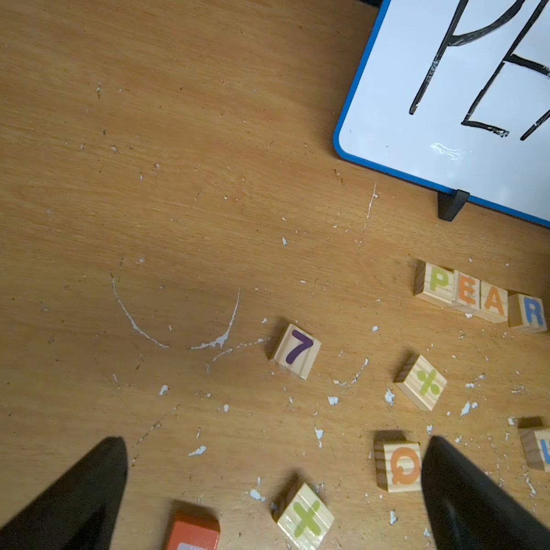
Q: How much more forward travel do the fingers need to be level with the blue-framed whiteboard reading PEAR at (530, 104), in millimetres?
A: about 237mm
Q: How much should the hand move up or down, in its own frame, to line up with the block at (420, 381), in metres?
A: down by 0.097m
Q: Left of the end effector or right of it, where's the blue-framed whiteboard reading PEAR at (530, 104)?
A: right
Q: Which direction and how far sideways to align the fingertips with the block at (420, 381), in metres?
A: right by 0.128m
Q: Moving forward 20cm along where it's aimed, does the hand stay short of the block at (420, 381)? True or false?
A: false
